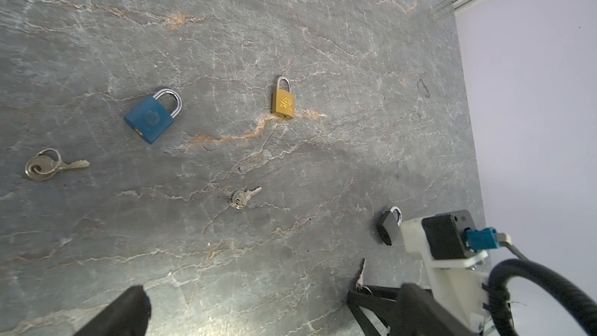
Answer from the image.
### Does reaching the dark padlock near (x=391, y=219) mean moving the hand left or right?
Right, as far as I can tell.

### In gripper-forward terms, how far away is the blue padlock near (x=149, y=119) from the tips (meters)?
0.115 meters in the pointing direction.

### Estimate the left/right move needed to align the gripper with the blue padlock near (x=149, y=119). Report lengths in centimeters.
Close to 8.4 centimeters to the left.

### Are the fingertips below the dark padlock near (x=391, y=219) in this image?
Yes.

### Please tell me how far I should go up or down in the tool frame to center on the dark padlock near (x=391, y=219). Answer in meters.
The gripper should go 0.131 meters down.

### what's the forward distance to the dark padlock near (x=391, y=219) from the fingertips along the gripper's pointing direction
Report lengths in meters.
0.202 meters more.

